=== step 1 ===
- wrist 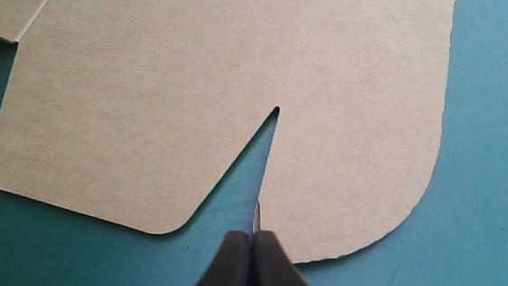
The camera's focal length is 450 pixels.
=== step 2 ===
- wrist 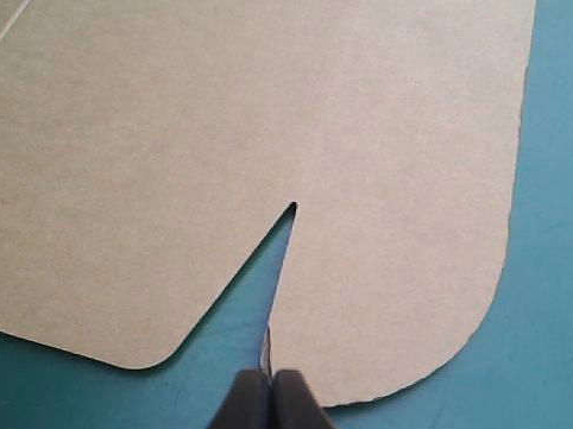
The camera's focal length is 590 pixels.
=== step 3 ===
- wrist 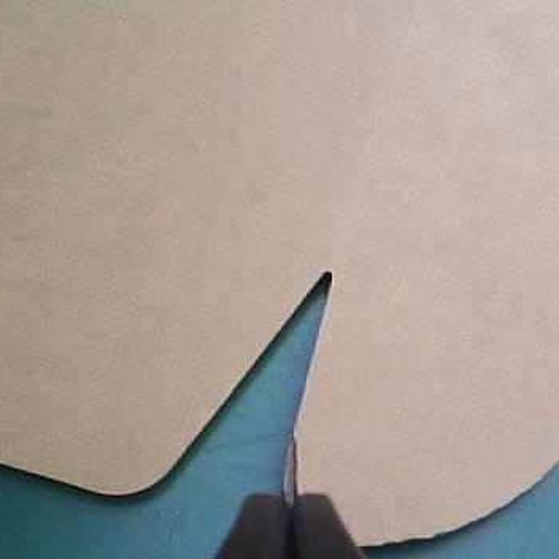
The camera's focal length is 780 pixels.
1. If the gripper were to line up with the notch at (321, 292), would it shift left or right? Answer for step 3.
Going by the photo, right.
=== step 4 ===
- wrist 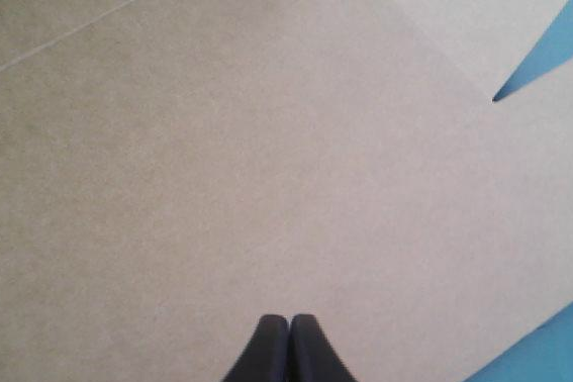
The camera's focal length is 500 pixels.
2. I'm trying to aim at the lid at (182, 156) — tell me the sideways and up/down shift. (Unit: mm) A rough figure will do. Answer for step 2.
Adjust 40 mm to the left and 19 mm up.
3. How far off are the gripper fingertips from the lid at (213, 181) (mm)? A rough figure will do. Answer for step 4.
The lid at (213, 181) is 164 mm away.
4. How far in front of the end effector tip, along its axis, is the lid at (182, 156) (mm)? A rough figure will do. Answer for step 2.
Close to 178 mm.
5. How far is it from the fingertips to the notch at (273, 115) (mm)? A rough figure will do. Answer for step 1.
About 159 mm from the notch at (273, 115).
